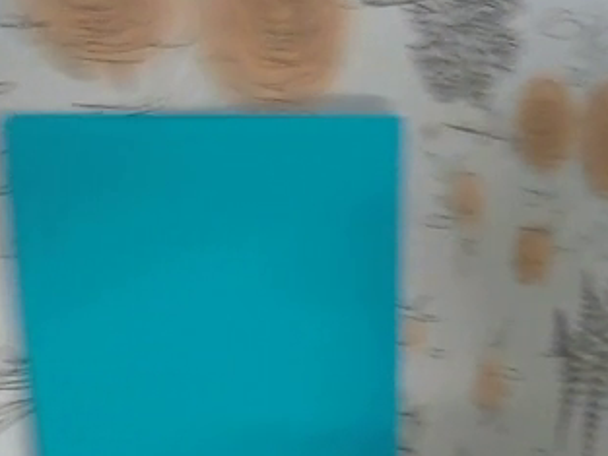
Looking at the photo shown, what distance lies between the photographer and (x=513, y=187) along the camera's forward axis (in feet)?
0.77

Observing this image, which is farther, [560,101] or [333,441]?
[560,101]

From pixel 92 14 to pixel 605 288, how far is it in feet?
0.66

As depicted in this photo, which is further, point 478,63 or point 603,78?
point 603,78

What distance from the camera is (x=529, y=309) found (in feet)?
0.80

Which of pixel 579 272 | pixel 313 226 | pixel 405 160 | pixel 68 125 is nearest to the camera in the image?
pixel 68 125

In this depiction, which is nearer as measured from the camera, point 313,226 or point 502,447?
point 313,226

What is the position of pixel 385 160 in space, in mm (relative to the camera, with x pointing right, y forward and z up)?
(20, 196, 17)

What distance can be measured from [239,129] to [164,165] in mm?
21

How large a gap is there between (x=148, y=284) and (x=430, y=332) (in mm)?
91

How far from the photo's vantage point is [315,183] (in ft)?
0.59

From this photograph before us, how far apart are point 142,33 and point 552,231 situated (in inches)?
5.99

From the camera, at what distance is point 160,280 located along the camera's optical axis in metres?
0.16

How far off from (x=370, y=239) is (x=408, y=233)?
15mm

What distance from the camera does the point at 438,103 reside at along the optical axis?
209 millimetres

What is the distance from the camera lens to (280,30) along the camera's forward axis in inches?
6.82

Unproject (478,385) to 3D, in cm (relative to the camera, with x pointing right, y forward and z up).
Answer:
(5.2, 22.9, -4.7)

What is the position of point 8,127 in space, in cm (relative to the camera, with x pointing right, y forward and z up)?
(-5.3, 13.4, 1.8)

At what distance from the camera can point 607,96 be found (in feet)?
0.86

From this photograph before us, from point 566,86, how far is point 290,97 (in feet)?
0.37

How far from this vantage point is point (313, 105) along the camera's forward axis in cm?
18.0

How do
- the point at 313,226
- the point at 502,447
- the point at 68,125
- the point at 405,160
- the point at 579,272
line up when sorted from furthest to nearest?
the point at 579,272 > the point at 502,447 > the point at 405,160 > the point at 313,226 > the point at 68,125

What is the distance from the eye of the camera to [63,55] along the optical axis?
0.461 ft
